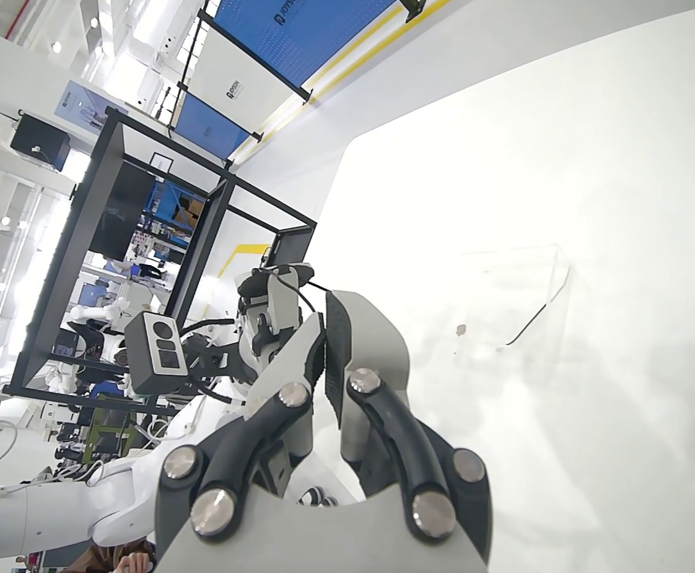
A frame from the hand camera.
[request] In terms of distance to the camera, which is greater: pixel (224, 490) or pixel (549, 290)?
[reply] pixel (549, 290)
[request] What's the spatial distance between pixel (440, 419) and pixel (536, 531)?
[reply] ~11.8 cm
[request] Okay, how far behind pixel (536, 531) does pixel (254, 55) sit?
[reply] ~230.8 cm
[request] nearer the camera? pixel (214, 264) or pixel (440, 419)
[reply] pixel (440, 419)
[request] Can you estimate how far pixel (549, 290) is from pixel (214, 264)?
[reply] ~342.3 cm
